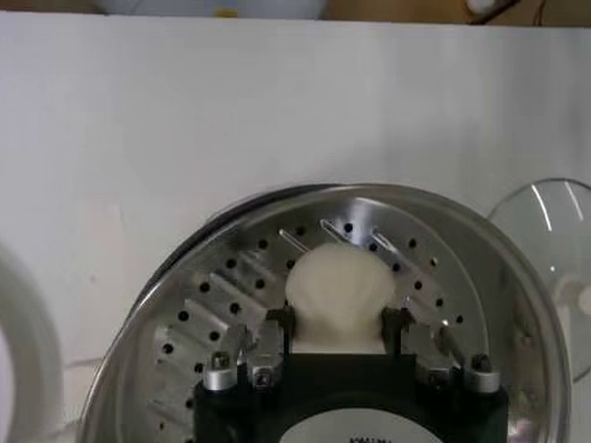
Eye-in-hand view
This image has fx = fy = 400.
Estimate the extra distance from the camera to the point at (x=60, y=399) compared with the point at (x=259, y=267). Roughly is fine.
About 0.11 m.
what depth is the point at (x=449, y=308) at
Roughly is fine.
About 0.31 m.
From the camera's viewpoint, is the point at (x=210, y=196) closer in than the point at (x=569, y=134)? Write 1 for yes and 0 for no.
1
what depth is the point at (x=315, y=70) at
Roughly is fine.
About 0.42 m.
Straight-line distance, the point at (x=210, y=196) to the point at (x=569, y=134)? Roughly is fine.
About 0.48 m.
